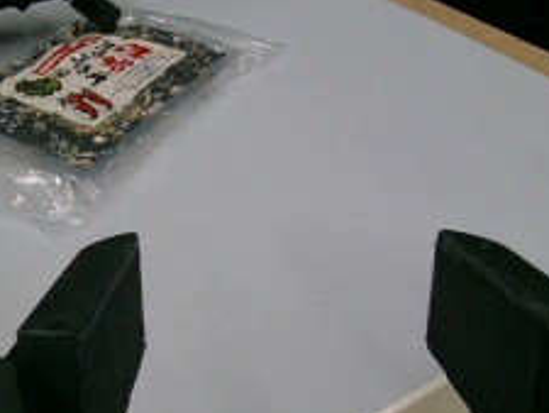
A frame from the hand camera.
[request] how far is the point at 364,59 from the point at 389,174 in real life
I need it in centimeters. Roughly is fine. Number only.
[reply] 15
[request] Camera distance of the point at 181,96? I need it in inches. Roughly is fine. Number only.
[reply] 16
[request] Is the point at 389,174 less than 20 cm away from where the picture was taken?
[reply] no
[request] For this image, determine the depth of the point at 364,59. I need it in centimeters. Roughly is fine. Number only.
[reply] 46
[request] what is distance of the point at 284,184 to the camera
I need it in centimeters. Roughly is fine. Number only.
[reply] 34
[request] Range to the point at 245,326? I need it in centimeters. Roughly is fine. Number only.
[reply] 26
